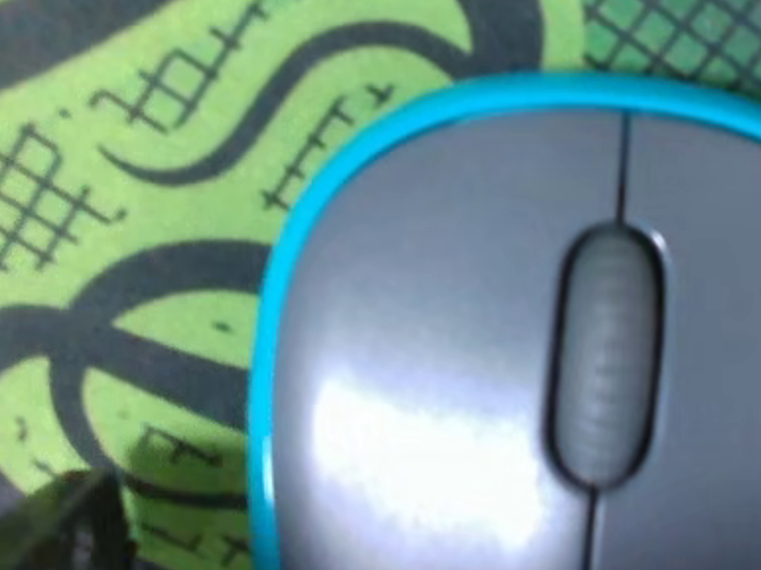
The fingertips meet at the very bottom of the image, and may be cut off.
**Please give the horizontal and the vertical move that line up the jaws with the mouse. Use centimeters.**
right 0 centimeters, up 3 centimeters

